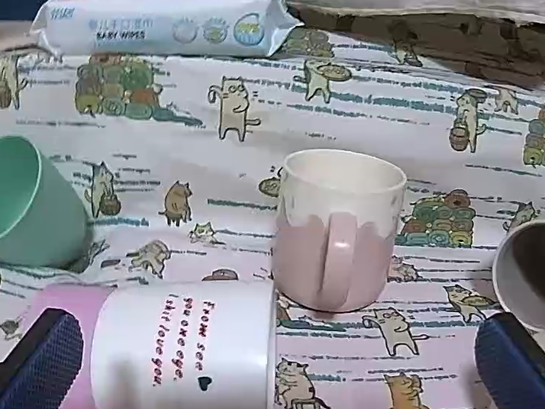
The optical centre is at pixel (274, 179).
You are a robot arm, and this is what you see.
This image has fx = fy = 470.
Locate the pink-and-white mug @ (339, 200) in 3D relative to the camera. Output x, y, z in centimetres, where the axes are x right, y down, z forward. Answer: [3.7, 1.3, 27.3]
